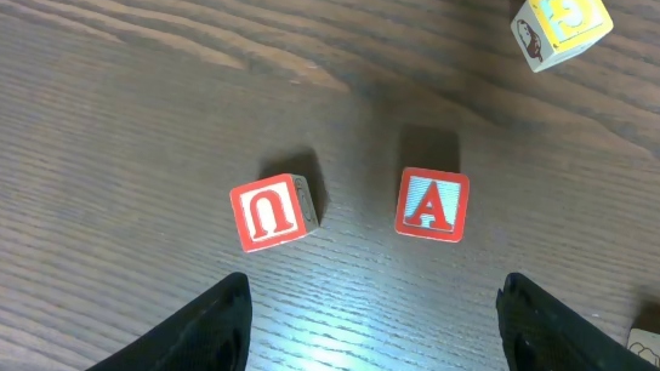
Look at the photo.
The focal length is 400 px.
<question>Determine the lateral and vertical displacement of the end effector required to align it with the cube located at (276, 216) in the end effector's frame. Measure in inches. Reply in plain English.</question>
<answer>In gripper coordinates, pointing the fingers straight at the cube located at (276, 216) calls for a shift of 1.7 inches to the left and 1.2 inches down.</answer>
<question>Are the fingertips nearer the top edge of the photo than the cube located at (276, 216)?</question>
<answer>No.</answer>
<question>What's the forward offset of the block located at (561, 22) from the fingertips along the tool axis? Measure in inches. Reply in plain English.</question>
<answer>The block located at (561, 22) lies ahead of the gripper tips, along the gripper axis, by 4.6 inches.</answer>
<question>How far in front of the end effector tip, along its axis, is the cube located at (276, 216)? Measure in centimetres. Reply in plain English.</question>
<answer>Along the gripper's pointing direction, the cube located at (276, 216) lies ahead of the fingertips by 7.8 centimetres.</answer>
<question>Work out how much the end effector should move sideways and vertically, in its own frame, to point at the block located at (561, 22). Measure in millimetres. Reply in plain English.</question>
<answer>To line the gripper up with the block located at (561, 22) in its own frame, it should move 87 millimetres to the right and 49 millimetres up.</answer>
